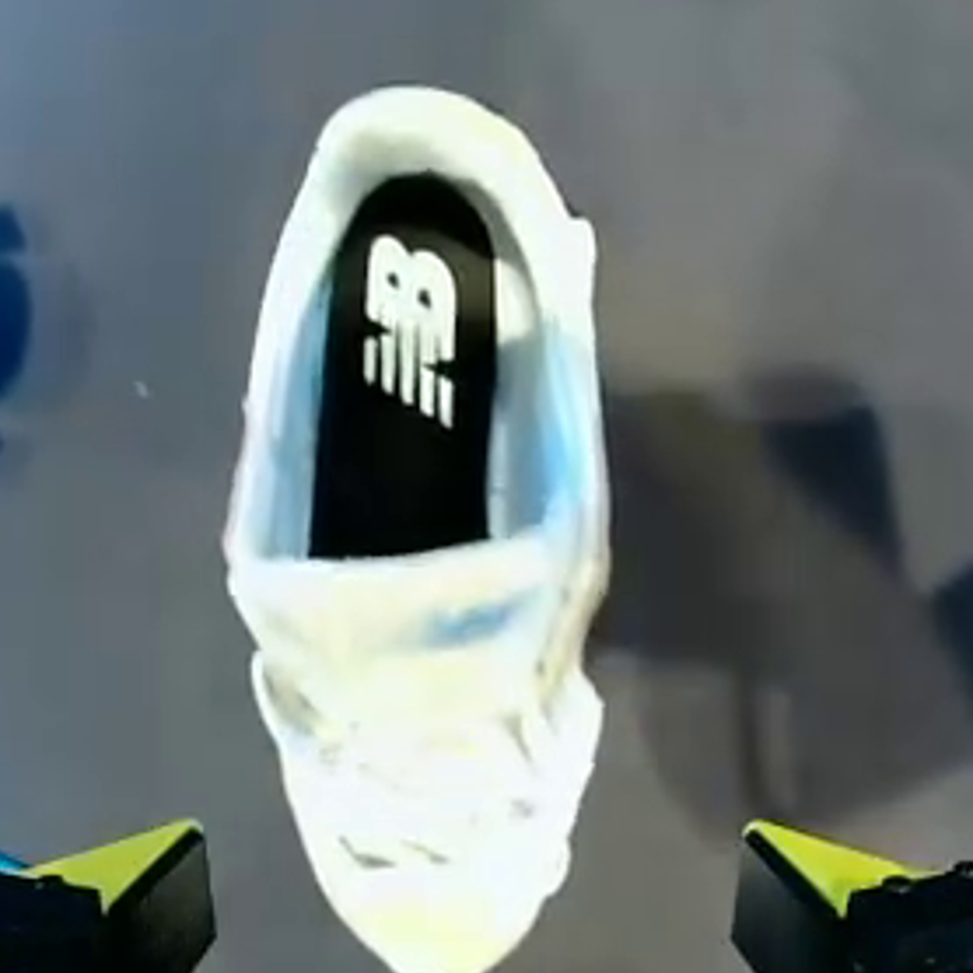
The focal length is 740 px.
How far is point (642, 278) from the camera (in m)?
0.254
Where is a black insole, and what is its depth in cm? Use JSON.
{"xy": [407, 383], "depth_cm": 22.5}
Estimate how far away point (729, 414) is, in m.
0.257
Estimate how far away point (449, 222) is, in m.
0.212
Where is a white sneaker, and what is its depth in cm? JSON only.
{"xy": [418, 523], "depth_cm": 23.4}
